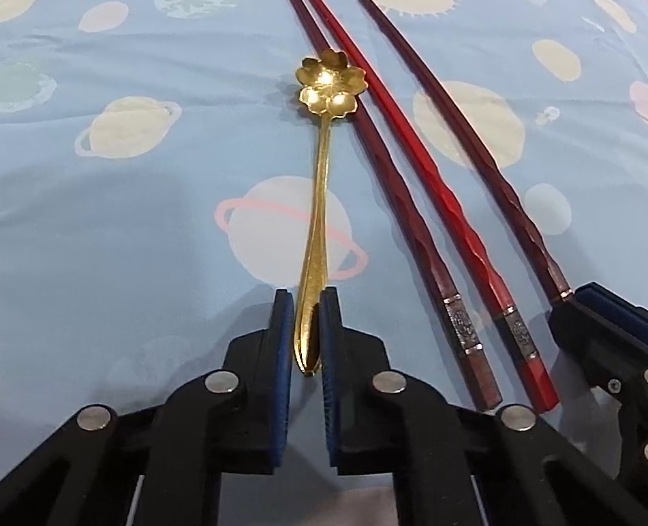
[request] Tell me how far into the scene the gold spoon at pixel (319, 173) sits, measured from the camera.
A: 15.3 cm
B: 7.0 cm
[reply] A: 15.3 cm
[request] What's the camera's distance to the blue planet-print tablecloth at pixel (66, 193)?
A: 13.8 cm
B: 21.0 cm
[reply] A: 13.8 cm
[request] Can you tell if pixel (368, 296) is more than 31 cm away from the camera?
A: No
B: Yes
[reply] A: No
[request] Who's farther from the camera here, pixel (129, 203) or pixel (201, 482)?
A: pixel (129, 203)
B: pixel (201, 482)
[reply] A: pixel (129, 203)
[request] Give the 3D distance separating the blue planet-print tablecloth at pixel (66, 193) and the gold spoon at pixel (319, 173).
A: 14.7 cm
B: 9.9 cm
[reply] B: 9.9 cm
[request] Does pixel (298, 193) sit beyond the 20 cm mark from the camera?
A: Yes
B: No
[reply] B: No
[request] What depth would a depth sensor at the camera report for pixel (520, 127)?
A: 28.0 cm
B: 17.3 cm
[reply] B: 17.3 cm
